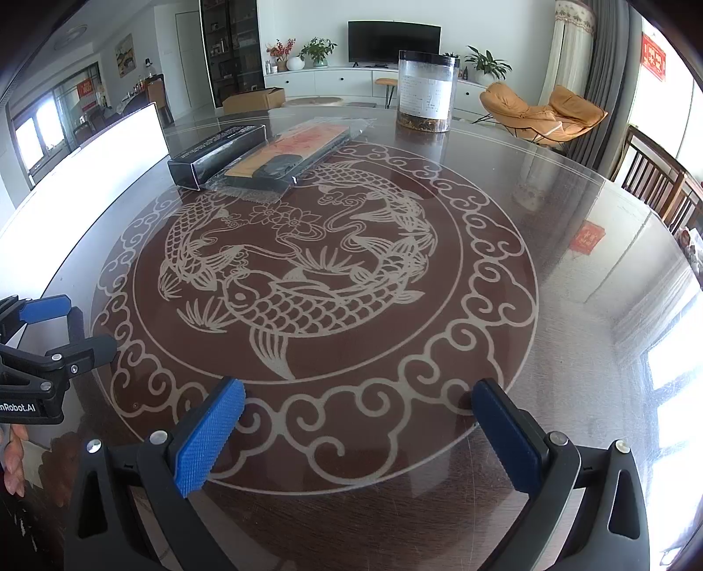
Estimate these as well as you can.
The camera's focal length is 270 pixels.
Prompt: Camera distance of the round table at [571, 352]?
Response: roughly 12.1 cm

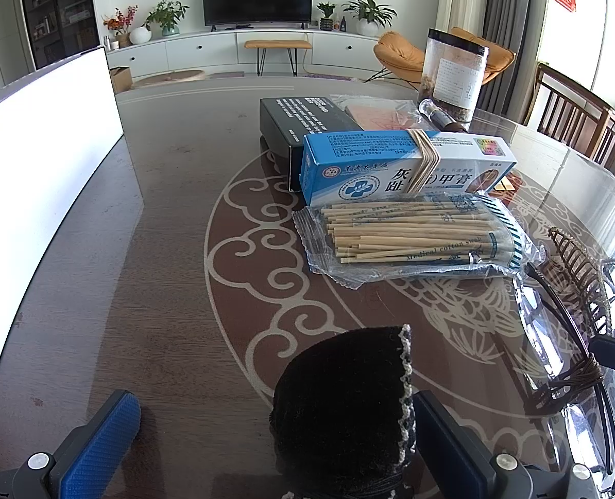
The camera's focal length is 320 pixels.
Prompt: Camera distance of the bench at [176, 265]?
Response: roughly 14.9 cm

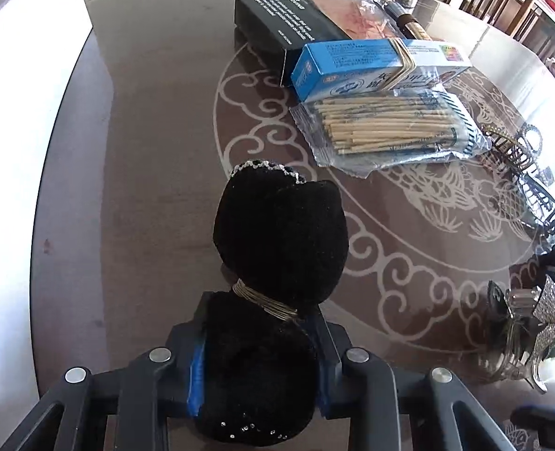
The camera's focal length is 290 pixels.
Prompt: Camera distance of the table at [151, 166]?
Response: roughly 14.7 cm

